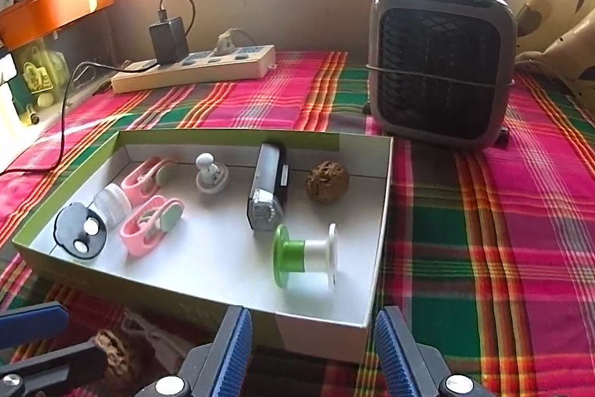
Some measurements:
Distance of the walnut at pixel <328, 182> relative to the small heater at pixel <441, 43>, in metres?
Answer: 0.14 metres.
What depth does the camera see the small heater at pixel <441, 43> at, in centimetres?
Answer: 23 centimetres.
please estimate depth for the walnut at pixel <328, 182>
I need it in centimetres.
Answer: 23 centimetres.
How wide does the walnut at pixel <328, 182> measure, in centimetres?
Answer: 3 centimetres.
